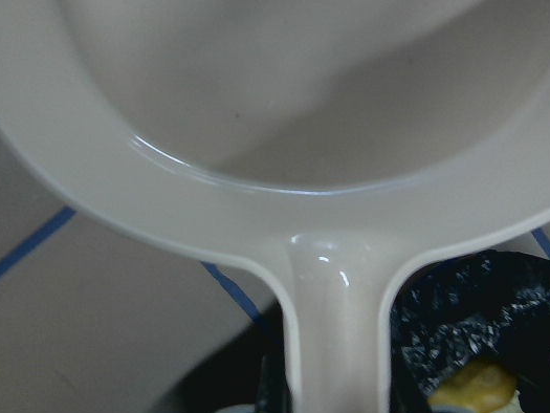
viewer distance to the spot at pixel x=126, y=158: 17.0 cm
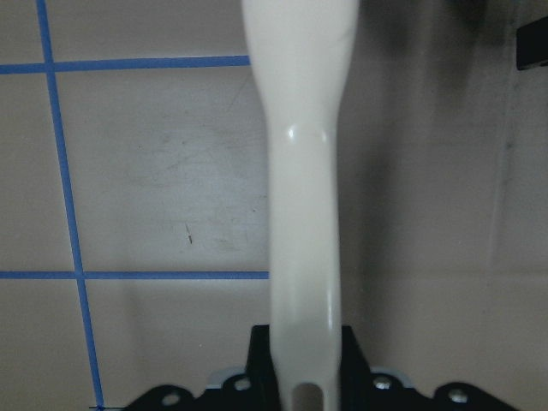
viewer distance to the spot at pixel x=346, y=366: 13.1 cm
